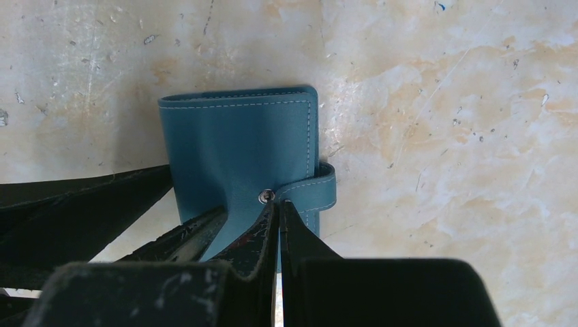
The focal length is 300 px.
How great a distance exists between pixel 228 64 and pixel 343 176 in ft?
0.288

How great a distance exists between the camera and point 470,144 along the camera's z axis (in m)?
0.171

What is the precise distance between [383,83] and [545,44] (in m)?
0.088

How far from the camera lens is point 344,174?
0.564 ft

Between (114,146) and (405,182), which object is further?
(405,182)

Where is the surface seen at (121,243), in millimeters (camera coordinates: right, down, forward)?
(-102, 47, 177)

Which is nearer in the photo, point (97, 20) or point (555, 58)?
point (97, 20)

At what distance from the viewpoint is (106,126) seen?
0.496ft

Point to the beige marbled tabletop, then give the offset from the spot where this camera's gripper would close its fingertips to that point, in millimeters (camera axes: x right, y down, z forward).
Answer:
(443, 136), offset (92, -37, 19)

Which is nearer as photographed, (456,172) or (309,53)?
(309,53)

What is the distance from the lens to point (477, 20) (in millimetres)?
146

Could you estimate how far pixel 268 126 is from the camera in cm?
14.3

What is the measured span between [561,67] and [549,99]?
0.055 feet

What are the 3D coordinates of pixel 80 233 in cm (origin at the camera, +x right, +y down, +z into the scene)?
(-8.8, 2.9, 12.2)

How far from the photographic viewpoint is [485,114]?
0.541 ft

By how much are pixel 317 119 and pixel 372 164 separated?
45mm

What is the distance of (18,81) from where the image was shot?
0.140m

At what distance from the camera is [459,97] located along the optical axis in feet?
0.525
